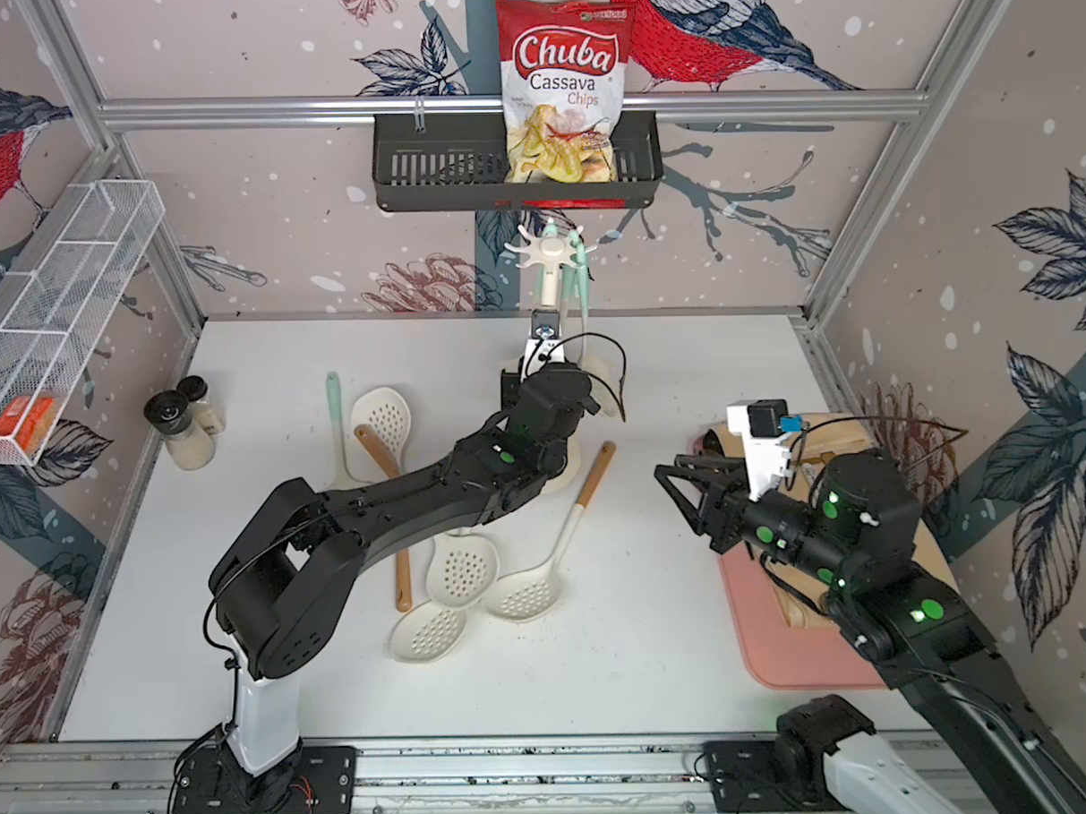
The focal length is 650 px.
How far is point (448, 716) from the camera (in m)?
0.795
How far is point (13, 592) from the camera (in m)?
0.805
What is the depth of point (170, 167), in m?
1.045
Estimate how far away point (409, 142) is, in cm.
94.0
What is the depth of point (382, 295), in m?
1.256
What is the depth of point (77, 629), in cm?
91.0
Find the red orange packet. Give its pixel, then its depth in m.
(29, 420), 0.668 m
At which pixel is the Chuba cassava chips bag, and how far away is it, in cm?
(565, 64), 83.0 cm
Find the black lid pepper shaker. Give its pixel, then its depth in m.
(167, 411), 0.957 m
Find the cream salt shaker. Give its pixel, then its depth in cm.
(209, 419), 103.2 cm
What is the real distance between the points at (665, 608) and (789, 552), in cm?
33.1
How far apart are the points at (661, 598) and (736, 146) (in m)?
0.710
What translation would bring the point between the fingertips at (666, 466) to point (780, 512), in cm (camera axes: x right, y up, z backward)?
7.5, -2.8, 10.2
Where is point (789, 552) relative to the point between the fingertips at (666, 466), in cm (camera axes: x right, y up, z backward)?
7.8, -6.1, 11.3
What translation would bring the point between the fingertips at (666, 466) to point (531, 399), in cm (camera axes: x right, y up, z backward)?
-15.2, 7.5, 6.5
